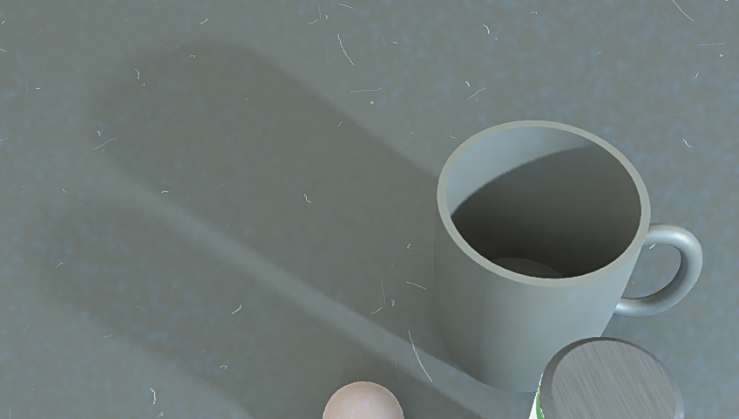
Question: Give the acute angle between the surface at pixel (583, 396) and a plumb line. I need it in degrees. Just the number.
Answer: 90

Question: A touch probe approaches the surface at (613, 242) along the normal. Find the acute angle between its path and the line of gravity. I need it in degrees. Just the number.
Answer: 88

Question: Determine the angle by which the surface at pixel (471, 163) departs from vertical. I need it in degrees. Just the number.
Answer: 0

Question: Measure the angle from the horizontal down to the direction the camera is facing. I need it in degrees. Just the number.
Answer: 52

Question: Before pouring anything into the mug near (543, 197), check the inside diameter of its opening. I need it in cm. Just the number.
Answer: 9

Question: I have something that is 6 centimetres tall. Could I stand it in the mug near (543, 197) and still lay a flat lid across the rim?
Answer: yes

